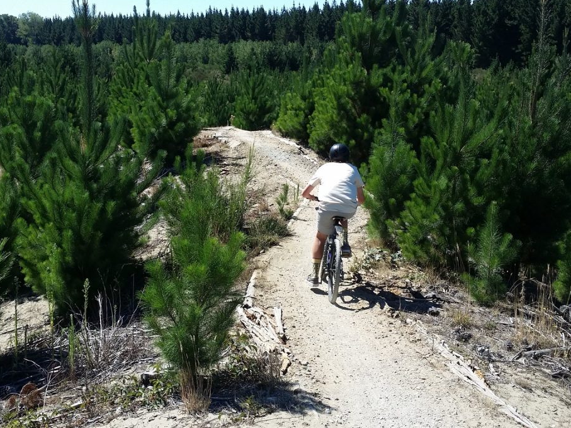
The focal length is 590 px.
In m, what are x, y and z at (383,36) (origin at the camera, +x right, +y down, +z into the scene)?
(2.00, -3.61, 11.95)

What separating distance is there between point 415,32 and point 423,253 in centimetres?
705

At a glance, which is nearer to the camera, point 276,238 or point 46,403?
point 46,403

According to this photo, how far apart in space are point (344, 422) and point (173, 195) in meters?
4.13

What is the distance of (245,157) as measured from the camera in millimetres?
13343

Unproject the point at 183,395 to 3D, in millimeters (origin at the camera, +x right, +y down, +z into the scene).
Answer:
(-721, 1285, 4247)

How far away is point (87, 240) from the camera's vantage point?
6.05m

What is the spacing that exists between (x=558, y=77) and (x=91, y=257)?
586 centimetres

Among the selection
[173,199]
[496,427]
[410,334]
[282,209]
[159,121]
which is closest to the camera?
[496,427]

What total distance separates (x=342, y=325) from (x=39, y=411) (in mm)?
2724

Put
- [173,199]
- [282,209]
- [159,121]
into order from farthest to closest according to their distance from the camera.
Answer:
1. [159,121]
2. [282,209]
3. [173,199]

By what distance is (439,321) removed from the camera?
5907 mm

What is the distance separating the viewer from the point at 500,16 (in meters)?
58.2

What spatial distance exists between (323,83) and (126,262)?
9234mm

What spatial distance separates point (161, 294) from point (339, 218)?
257 centimetres

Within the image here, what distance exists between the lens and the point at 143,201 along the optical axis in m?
6.70

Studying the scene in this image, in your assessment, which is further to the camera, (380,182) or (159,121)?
(159,121)

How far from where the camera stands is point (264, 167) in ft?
41.0

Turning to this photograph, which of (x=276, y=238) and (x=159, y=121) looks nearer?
(x=276, y=238)

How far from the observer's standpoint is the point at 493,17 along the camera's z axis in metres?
57.3

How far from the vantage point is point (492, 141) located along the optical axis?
22.2ft

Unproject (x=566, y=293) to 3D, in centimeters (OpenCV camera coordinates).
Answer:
(307, 87, 639)

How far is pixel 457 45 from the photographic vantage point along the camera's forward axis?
38.2 feet
